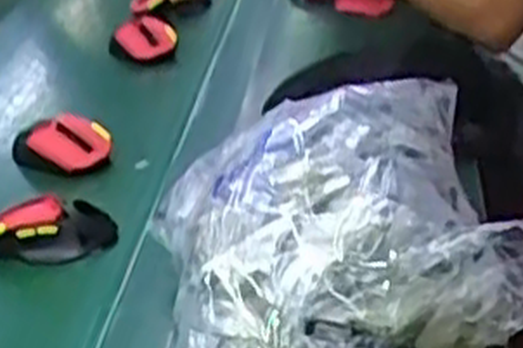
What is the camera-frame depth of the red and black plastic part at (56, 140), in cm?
101.7
